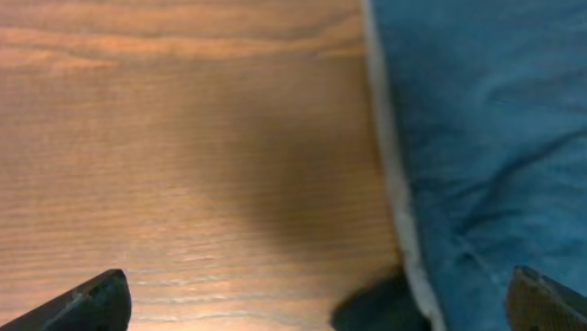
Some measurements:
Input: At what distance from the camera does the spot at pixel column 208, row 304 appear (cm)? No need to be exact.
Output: 23
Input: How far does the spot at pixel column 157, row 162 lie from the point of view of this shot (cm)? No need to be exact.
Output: 25
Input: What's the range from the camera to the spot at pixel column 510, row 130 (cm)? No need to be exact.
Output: 26
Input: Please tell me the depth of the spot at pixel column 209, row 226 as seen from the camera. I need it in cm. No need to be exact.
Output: 24
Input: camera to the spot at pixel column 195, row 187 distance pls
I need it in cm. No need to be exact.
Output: 24
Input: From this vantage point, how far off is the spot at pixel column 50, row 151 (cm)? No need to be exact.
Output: 24
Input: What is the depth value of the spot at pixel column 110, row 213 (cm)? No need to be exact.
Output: 24
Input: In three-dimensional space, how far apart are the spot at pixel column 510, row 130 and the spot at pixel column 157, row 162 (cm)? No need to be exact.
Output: 24
